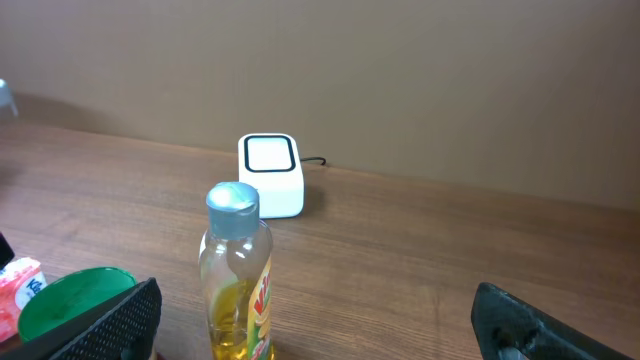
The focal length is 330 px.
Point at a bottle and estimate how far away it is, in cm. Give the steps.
Location: (236, 254)
Opposite edges: (200, 271), (269, 270)
Apparent size = sqrt((269 - 200)^2 + (271 - 270)^2) = 69 px
Physical size ≈ 4.3 cm
Depth = focal length * physical size / apparent size = 330 * 4.3 / 69 = 20.6 cm
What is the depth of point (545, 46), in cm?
48.8
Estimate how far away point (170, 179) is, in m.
0.549
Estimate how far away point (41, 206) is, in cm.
45.3
